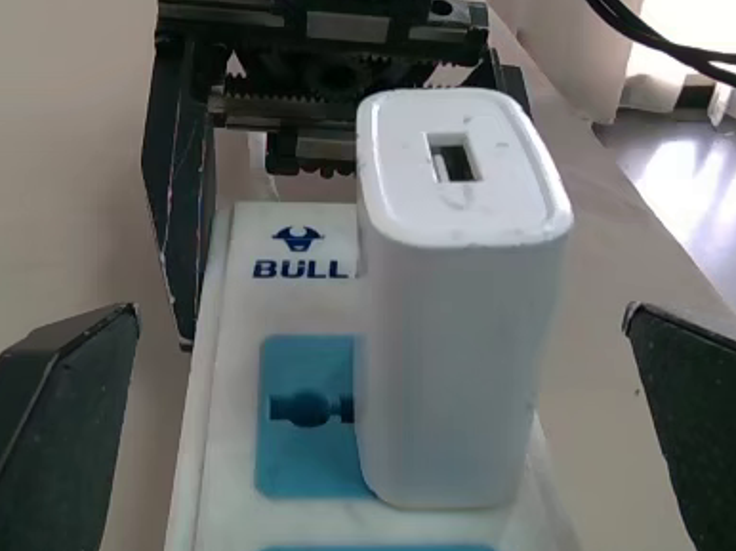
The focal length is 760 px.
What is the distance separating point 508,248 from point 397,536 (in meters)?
0.047

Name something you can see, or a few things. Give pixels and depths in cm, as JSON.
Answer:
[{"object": "white charger", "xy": [450, 290], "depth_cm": 8.7}]

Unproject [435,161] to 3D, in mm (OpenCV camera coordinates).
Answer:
(9, -15, 99)

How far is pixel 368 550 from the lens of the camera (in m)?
0.101

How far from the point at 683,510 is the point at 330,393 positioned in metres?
0.054

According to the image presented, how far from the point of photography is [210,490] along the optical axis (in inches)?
4.29

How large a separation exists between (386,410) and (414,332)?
0.046 ft

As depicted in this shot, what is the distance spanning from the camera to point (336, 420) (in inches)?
4.70

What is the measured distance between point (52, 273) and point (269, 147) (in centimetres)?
6.3

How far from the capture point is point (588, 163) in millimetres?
272

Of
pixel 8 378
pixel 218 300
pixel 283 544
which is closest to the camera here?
pixel 8 378

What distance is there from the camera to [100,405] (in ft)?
0.281

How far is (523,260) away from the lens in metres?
0.085

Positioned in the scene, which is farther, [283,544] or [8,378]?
[283,544]

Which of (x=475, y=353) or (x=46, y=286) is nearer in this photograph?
(x=475, y=353)

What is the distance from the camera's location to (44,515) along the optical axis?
0.068 metres

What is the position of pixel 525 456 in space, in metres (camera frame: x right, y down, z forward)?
(0.022, 0.026, 0.108)

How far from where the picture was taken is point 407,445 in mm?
102
